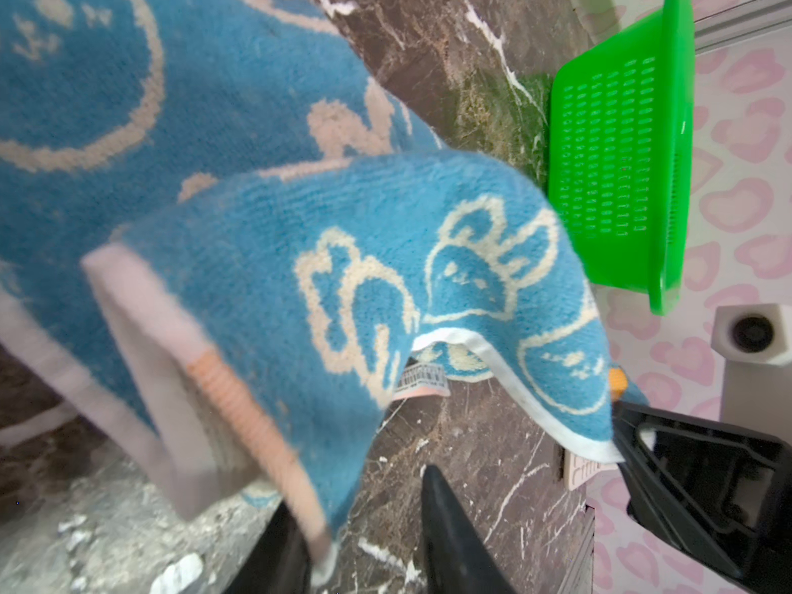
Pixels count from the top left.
What's the fingertip-to-target distance if the target is the green basket seen at (623,88) (cm)?
Answer: The fingertips are 35.6 centimeters from the green basket seen at (623,88).
offset fingertips→the blue towel seen at (176,138), gripper frame, all three axes
[cm]
Answer: Shift 4.8 centimeters left, 8.1 centimeters up and 3.4 centimeters forward.
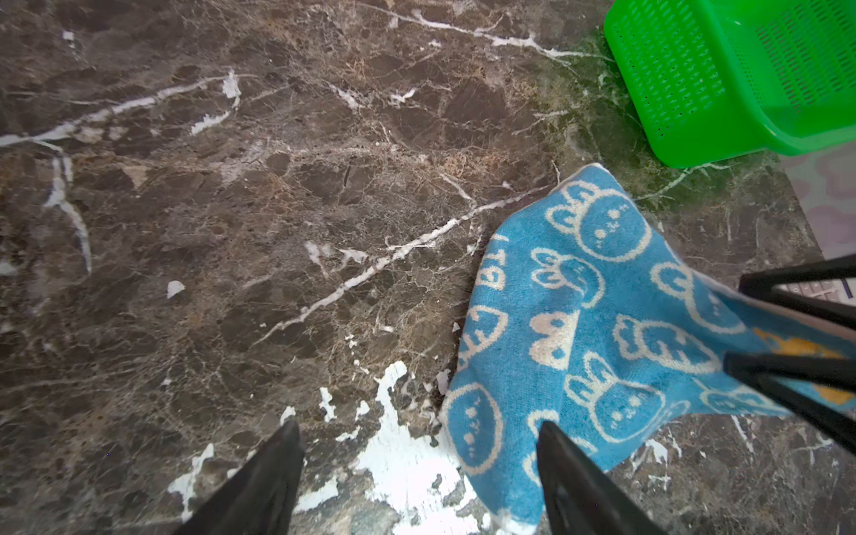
What's the fingertip-to-target distance if the target is the blue towel seen at (598,335) (cm)?
Answer: The fingertips are 17.9 centimeters from the blue towel seen at (598,335).
offset fingertips→the green basket seen at (738,73), gripper frame, all three axes
[cm]
Answer: Shift 26.7 centimeters right, 11.0 centimeters up and 22.1 centimeters forward.
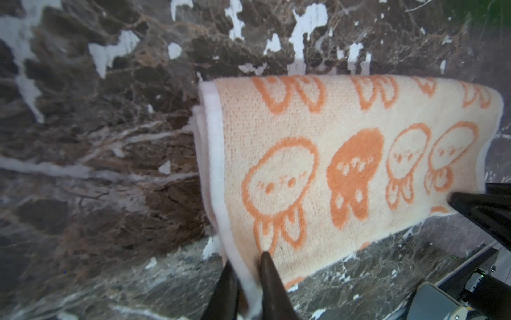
What's the fingertip-to-target distance if the target is the orange towel seen at (332,160) (cm)?
Answer: The fingertips are 7.2 centimeters from the orange towel seen at (332,160).
